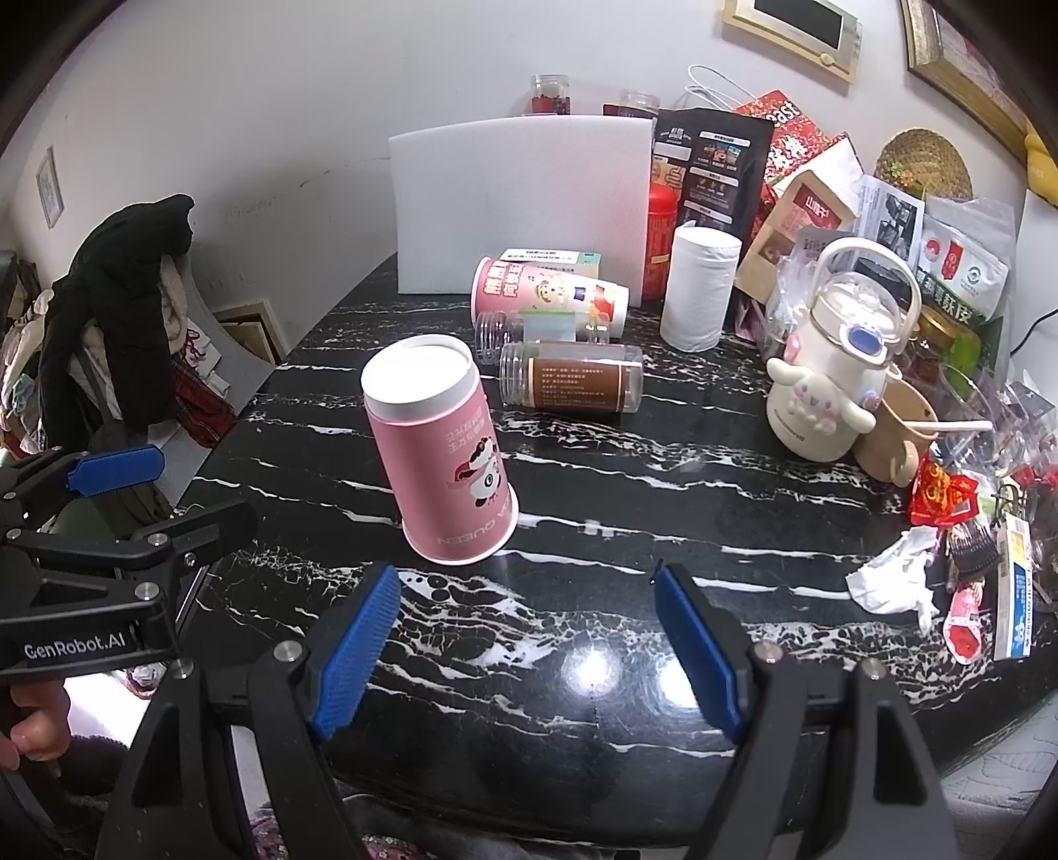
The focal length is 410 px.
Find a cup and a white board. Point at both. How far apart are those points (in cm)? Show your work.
Cup: at (424, 395), depth: about 18.7 cm
White board: at (567, 183), depth: about 40.7 cm
Difference in the image plane: about 31.5 cm
Depth difference = 40.7 - 18.7 = 22.0 cm
Distance = sqrt(difference in the image plane^2 + depth difference^2) = sqrt(31.5^2 + 22.0^2) = 38.4 cm
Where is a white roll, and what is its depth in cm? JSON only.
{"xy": [703, 266], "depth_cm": 35.4}
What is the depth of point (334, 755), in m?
0.186
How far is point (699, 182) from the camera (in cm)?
40.2
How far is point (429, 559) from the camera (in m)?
0.281
